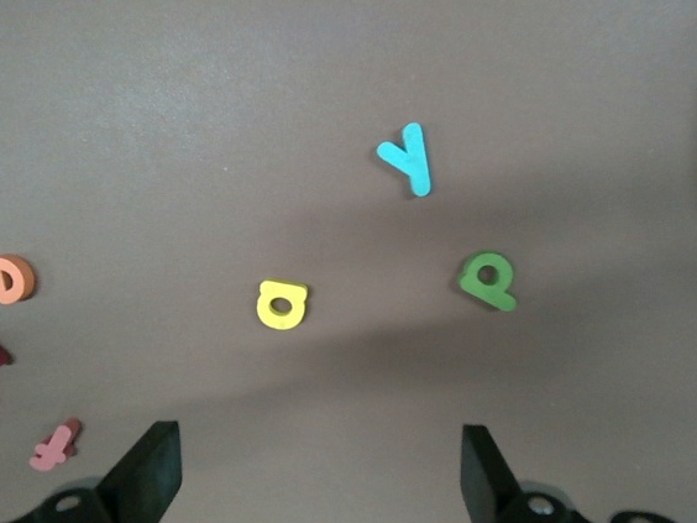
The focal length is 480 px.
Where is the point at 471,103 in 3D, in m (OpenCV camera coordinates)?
(0.060, -0.077, 0.231)

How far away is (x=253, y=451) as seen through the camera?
0.274 m

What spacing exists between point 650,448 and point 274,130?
27.6 cm

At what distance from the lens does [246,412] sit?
26.8 centimetres

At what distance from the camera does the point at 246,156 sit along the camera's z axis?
0.778 feet

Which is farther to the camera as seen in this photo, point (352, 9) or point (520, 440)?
point (520, 440)

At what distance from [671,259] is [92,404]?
0.325 metres

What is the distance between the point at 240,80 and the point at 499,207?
14.2 cm

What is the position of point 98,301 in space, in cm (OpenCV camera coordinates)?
(-13.2, 2.1, 25.4)

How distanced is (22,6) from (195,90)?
0.086 meters

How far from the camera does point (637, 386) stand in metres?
0.264

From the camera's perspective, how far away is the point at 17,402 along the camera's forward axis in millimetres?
267

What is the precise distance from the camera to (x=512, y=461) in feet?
0.904

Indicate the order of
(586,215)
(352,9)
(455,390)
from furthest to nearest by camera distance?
(455,390) > (586,215) > (352,9)

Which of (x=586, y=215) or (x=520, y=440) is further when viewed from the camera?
(x=520, y=440)

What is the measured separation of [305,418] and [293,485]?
0.044 metres

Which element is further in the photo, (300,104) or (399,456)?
(399,456)

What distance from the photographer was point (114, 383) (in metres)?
0.264

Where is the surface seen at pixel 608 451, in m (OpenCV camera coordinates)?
(0.152, 0.111, 0.274)

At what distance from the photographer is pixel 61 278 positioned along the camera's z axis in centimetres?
25.1

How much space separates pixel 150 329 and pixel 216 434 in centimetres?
7.1

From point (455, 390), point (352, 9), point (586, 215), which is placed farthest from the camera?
point (455, 390)

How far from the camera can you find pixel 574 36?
0.224 meters
